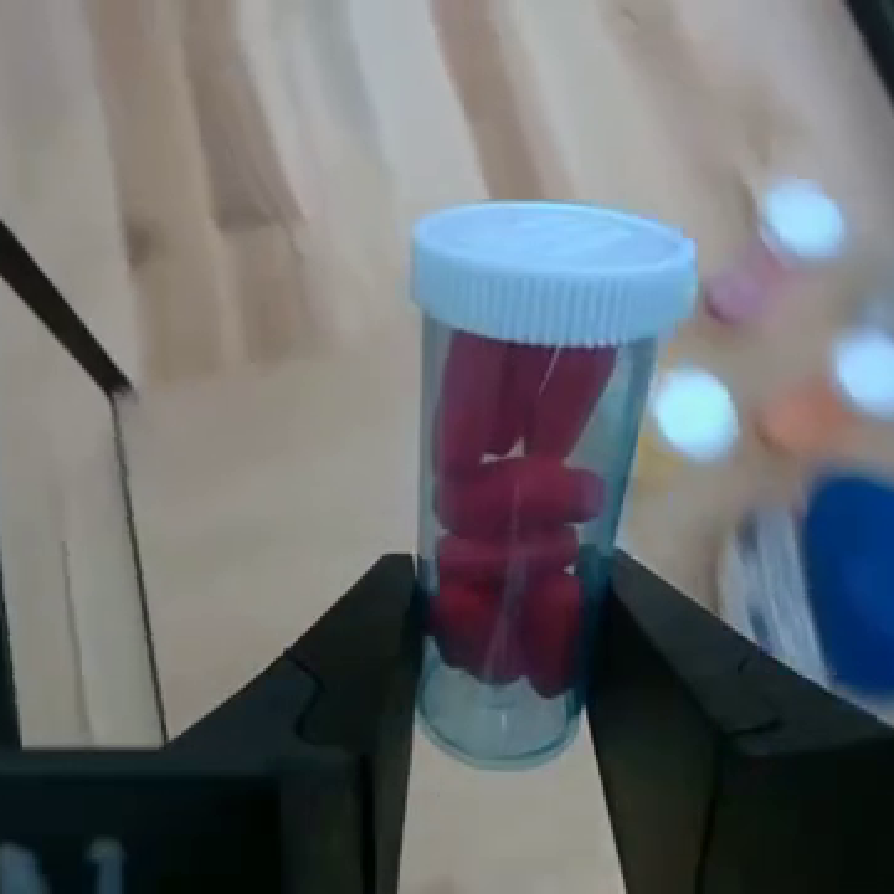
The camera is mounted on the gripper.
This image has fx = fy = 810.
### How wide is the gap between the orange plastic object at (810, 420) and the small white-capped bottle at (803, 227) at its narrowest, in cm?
3

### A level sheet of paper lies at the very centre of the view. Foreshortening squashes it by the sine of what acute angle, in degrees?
73

